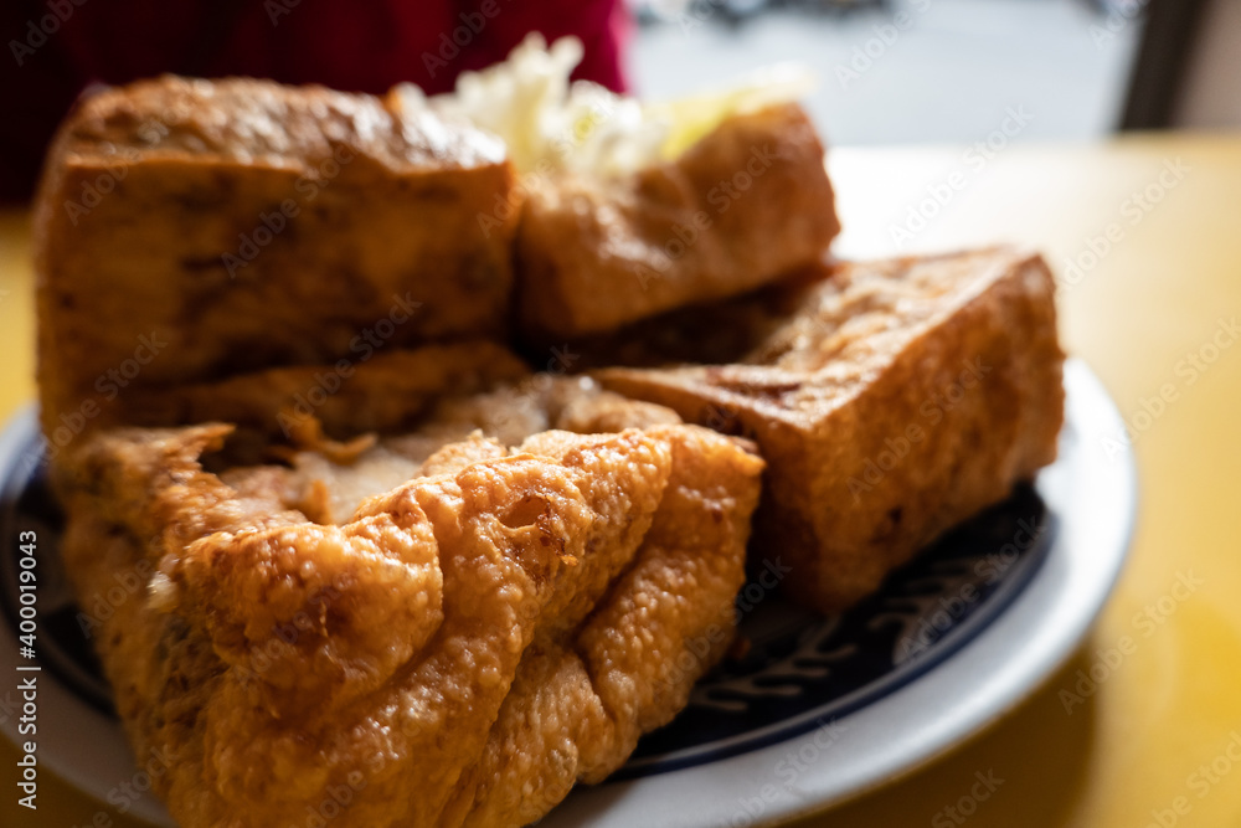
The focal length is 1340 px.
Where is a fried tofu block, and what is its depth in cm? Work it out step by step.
Pixel: (257, 234)
Edge pixels: (37, 260), (514, 219)
Apparent size = sqrt((514 - 37)**2 + (260 - 219)**2) = 479 px
True size ~ 5.8 cm
Depth = focal length * true size / apparent size = 1340 * 5.8 / 479 = 16.2 cm
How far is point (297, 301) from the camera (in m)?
0.166
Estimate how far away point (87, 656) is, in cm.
15.4
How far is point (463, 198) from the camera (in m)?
0.167
